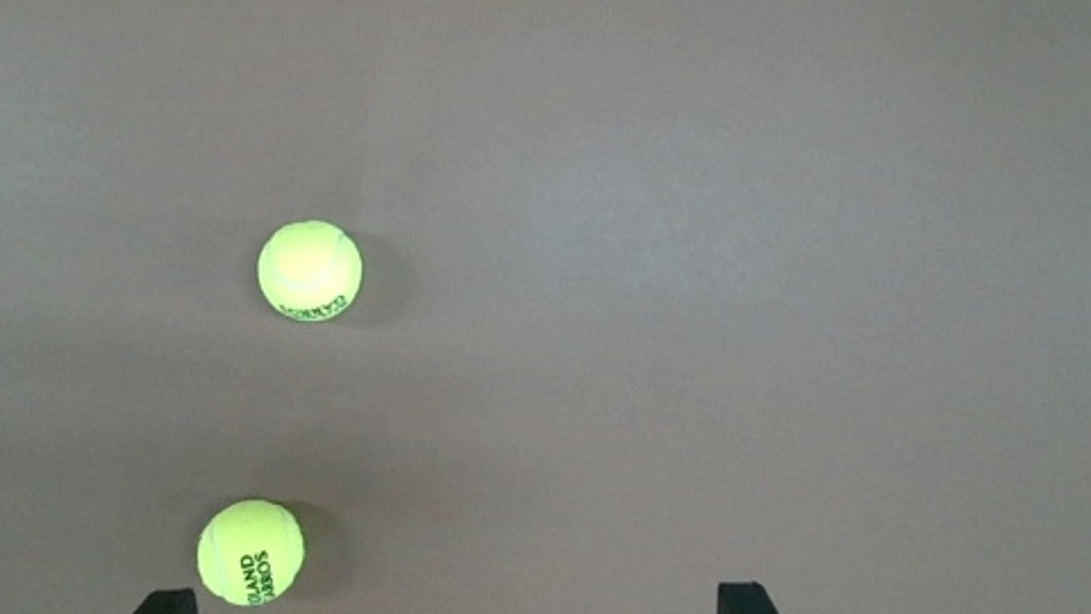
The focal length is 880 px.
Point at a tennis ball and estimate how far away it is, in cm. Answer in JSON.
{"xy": [251, 544], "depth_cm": 56.0}
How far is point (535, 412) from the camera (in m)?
0.63
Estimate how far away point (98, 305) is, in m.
0.62
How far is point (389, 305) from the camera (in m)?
0.62
